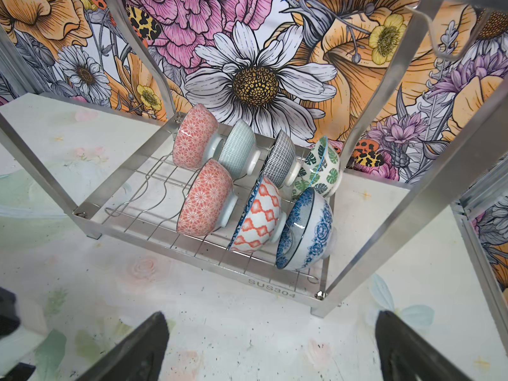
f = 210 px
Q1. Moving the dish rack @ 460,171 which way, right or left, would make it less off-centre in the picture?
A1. Left.

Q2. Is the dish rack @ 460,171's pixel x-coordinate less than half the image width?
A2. No.

